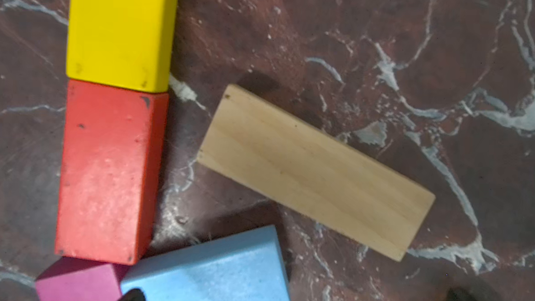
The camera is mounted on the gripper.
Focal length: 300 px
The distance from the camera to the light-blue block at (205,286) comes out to 4.6 inches.
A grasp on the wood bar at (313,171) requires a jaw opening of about 1.2 inches.
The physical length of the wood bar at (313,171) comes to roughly 3.5 inches.
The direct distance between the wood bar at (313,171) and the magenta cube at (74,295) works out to 3.9 inches.
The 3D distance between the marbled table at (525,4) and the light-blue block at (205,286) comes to 6.6 inches.
